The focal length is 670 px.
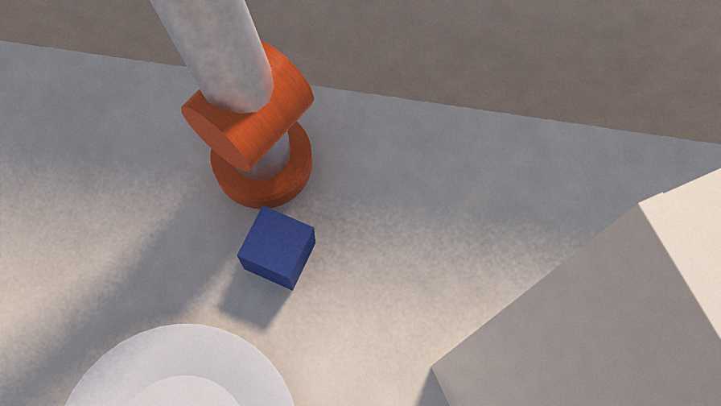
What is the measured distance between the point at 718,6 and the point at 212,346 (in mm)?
828

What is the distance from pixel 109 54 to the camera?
1.339 metres

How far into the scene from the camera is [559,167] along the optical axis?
82.3 cm

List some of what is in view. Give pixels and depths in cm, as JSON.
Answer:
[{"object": "block", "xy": [277, 247], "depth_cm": 71.4}]

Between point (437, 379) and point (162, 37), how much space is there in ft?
2.780

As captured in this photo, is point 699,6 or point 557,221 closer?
point 557,221

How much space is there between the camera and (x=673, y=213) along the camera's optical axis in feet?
0.760

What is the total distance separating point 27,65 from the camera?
84.4 cm

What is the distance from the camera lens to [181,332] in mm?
725

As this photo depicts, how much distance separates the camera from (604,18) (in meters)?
1.017

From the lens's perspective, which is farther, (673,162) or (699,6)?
(699,6)

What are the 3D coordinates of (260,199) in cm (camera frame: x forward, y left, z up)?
(76.2, 11.3, 0.4)

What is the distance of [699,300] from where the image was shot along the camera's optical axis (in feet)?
0.728

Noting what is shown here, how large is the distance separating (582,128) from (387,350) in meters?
0.369

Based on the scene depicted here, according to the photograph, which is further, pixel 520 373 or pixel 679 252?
pixel 520 373

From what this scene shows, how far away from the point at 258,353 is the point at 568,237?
0.381 meters

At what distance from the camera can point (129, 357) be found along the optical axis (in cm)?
71.7

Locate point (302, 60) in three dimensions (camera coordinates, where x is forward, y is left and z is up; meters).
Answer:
(1.256, 0.107, 0.264)
